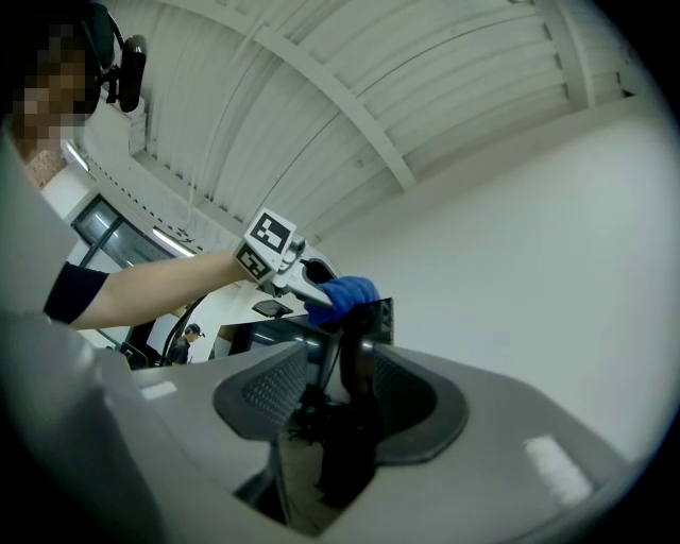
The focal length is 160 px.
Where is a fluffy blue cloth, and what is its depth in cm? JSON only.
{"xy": [347, 291], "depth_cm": 26.6}
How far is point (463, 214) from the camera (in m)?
0.652
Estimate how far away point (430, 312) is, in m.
0.570
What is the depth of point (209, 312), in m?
2.495
